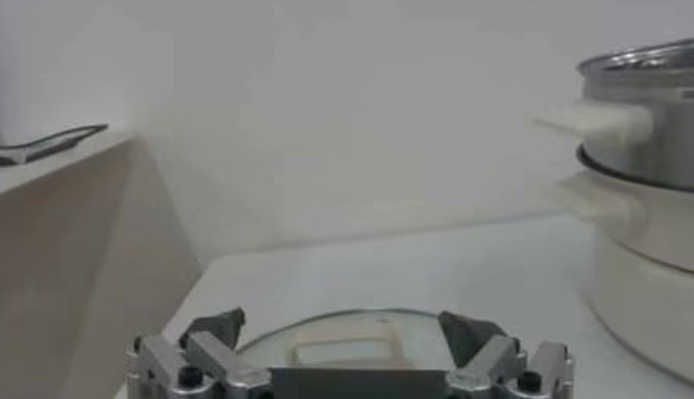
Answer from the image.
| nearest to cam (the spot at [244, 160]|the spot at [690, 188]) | the spot at [690, 188] |
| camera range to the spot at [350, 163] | 0.71 m |
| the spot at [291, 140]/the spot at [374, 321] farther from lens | the spot at [291, 140] |
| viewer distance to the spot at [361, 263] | 0.65 m |
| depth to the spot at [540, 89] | 0.67 m |
